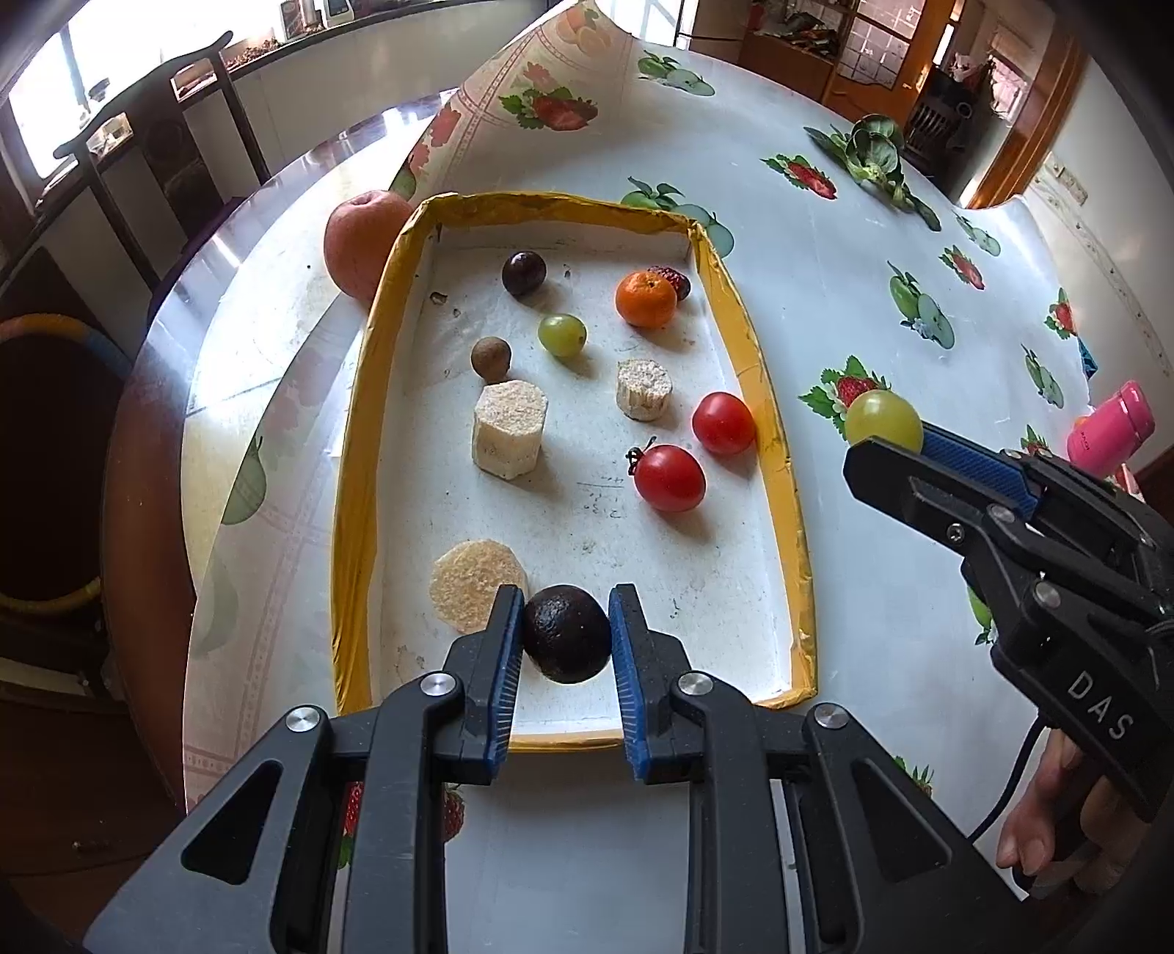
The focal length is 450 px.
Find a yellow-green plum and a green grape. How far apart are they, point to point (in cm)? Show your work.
Yellow-green plum: at (883, 423), depth ≈ 10.1 cm
Green grape: at (562, 335), depth ≈ 23.3 cm
Offset across the image ≈ 10.8 cm
Depth offset = 23.3 − 10.1 = 13.2 cm
Straight-line distance = √(offset across the image² + depth offset²) = √(10.8² + 13.2²) = 17.1 cm
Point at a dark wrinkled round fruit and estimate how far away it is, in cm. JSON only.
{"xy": [567, 633], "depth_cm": 11.0}
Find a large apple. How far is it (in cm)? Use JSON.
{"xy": [364, 243], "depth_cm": 22.4}
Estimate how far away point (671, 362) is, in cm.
25.2
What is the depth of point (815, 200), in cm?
31.9
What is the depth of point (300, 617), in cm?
18.2
